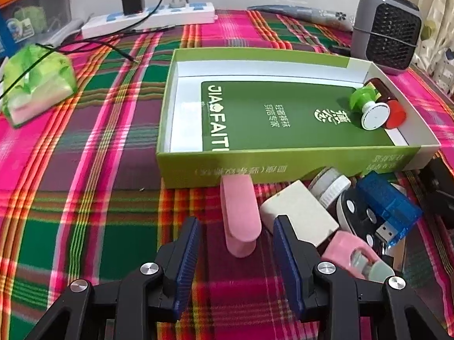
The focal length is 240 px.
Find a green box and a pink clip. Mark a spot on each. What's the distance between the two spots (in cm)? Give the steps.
Green box: pixel (186, 165), depth ≈ 14.0 cm
Pink clip: pixel (238, 204), depth ≈ 13.0 cm
Gap in the image plane ≈ 3.7 cm
Depth gap = 14.0 - 13.0 = 1.0 cm
Total distance = √(gap in the image plane² + depth gap²) = √(3.7² + 1.0²) = 3.8 cm
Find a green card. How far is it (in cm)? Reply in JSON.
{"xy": [245, 116], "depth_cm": 20.9}
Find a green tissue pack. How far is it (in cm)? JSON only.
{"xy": [47, 84], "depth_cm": 18.8}
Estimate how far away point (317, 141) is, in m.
0.20
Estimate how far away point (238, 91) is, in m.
0.23
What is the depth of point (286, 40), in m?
0.35
